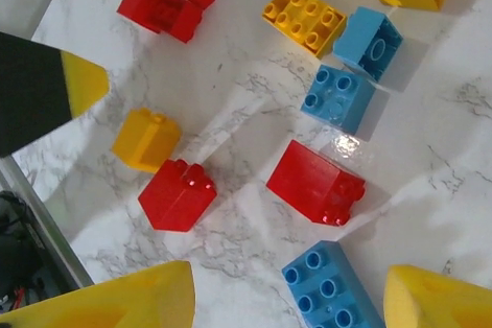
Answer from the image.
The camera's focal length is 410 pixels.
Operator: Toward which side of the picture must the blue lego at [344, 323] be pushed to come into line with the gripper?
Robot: left
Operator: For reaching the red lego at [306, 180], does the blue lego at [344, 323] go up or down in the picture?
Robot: up
